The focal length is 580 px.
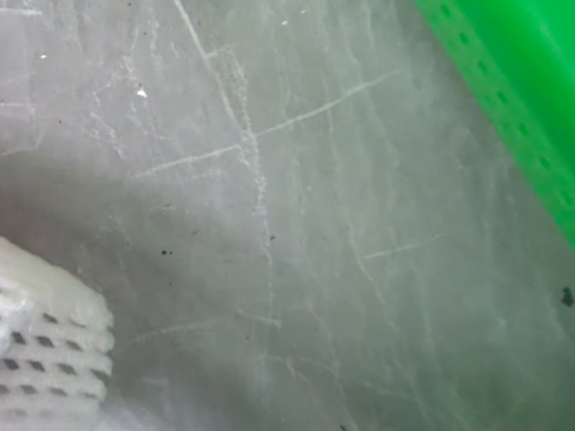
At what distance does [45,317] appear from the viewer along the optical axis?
120mm

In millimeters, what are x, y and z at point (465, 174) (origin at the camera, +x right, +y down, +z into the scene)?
(43, -11, 173)

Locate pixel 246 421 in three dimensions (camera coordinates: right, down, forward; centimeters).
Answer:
(-1.3, 5.0, 16.0)

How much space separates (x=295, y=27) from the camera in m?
0.178

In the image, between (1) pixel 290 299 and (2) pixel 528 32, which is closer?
(2) pixel 528 32

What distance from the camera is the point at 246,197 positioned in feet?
0.555

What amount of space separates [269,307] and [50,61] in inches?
3.86

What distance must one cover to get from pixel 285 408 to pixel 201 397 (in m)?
0.022

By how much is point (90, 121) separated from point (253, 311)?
0.071m

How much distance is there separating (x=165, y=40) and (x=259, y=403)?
0.333 ft

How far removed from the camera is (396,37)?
0.584 ft

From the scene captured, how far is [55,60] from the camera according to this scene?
6.81 inches

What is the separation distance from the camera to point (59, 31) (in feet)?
0.573

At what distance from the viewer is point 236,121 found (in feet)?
0.566

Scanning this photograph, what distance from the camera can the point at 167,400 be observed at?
0.524 ft

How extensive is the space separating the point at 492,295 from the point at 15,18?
0.158m

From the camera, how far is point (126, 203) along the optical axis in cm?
16.7

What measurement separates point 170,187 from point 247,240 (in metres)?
0.026

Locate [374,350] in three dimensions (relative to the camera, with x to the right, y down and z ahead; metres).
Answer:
(0.019, 0.031, 0.165)
